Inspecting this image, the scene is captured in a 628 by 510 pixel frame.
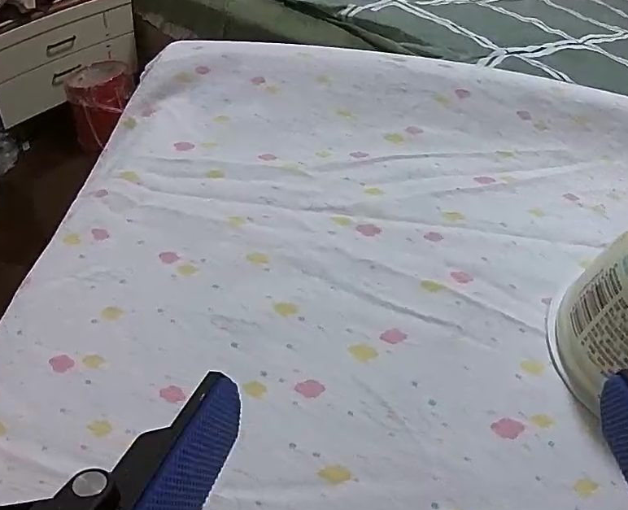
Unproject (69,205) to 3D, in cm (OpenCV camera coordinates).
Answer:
(-78.4, -15.0, 144.8)

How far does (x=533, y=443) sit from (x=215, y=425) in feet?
0.370

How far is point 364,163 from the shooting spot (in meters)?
0.266

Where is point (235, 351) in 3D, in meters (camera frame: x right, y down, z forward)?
(-0.030, 0.036, 0.184)

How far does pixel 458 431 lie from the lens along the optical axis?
0.521 ft

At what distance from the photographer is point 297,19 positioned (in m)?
1.067

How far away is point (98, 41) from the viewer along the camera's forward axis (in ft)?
5.172

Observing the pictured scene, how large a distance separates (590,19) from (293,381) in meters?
1.429

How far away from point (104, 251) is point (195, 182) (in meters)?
0.062

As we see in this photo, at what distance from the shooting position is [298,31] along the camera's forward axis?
1.042m

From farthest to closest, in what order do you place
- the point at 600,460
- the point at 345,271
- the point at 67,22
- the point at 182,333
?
the point at 67,22
the point at 345,271
the point at 182,333
the point at 600,460

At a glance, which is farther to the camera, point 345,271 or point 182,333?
point 345,271

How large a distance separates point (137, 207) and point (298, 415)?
13.8 centimetres

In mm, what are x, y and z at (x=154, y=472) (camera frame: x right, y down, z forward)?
(-29, 37, 79)

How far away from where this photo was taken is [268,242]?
0.736ft

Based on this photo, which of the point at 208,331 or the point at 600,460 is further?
the point at 208,331

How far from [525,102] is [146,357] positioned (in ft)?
0.865

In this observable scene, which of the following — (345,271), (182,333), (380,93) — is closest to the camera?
(182,333)

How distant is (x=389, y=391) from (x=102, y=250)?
0.145m

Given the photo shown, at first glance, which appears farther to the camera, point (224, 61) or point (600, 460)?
point (224, 61)

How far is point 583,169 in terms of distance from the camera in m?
0.265

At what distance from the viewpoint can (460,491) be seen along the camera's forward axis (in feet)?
0.469

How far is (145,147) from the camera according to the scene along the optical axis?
0.277 meters
